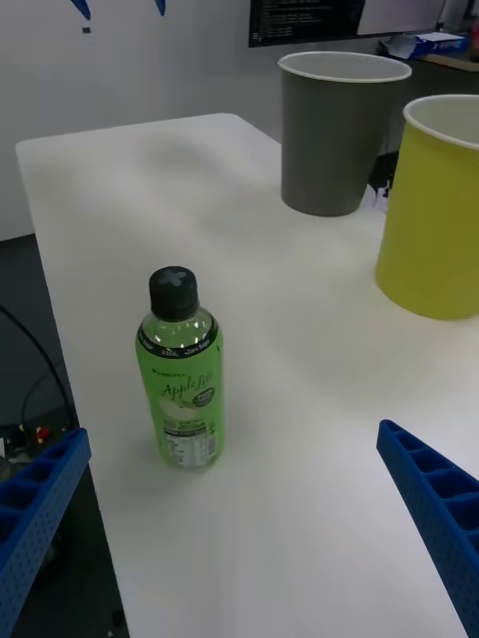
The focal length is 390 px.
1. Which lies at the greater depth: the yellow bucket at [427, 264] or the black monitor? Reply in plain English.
Of the two, the yellow bucket at [427, 264] and the black monitor, the farther is the black monitor.
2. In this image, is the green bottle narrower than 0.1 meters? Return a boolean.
true
